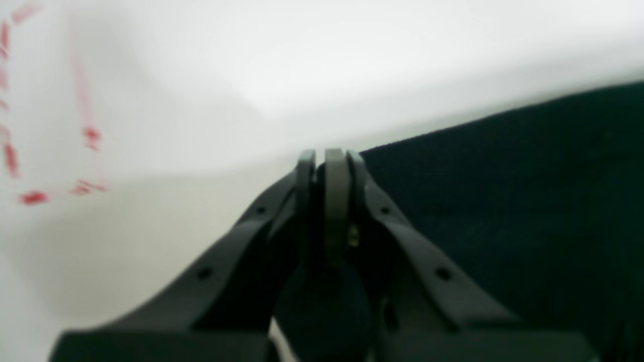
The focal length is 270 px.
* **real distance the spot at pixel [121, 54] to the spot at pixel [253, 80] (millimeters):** 101
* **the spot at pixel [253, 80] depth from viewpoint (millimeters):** 193
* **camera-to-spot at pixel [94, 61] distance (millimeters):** 201
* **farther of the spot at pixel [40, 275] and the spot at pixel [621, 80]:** spot at pixel [40, 275]
